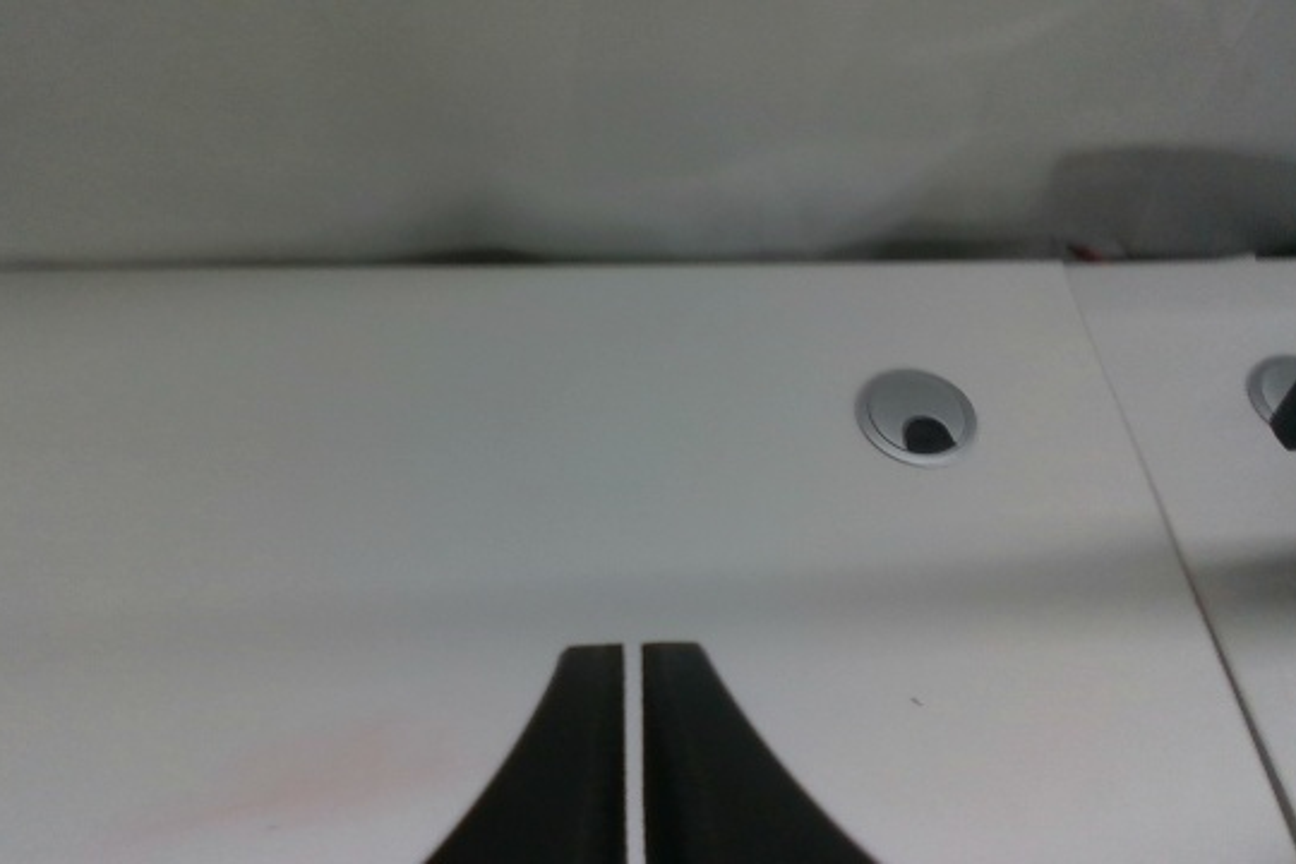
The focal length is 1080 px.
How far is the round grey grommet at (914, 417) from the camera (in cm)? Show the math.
Real span: about 5.5 cm
Opposite edges: (863, 391), (968, 444)
Span in pixels = sqrt((968 - 863)^2 + (444 - 391)^2) = 118 px
Depth = focal length * real span / span in pixels = 1080 * 5.5 / 118 = 50.3 cm
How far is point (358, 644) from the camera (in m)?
0.45
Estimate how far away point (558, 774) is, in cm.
8.7
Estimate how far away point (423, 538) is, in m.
0.48
